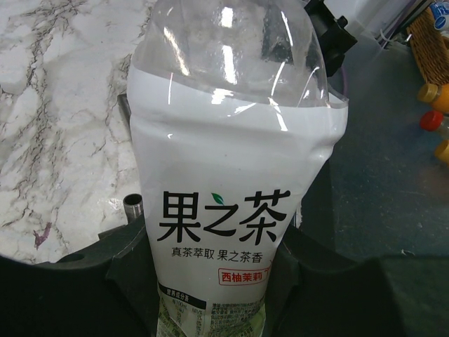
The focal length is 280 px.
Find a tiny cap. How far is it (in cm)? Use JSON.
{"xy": [431, 122], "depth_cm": 54.3}
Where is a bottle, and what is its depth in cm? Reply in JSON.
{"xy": [432, 94], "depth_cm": 57.8}
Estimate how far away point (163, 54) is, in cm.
7.6
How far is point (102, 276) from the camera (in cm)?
6.3
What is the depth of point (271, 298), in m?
0.091
